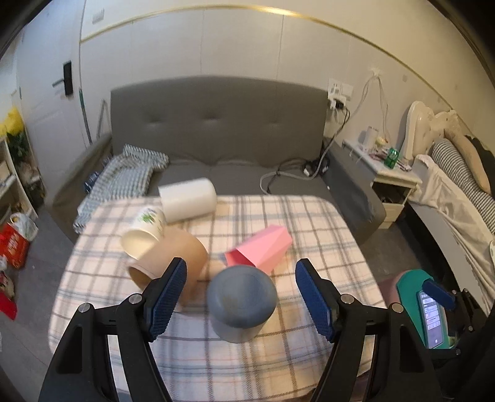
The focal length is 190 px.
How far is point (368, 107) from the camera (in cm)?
85.2
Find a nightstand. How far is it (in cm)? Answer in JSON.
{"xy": [393, 182], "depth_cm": 77.9}
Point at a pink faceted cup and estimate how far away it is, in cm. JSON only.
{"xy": [261, 249], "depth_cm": 25.5}
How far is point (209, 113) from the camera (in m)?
0.801
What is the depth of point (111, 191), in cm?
65.2
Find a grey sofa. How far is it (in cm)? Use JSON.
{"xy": [216, 130], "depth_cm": 84.7}
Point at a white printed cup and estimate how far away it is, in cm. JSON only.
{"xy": [144, 230], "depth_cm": 25.2}
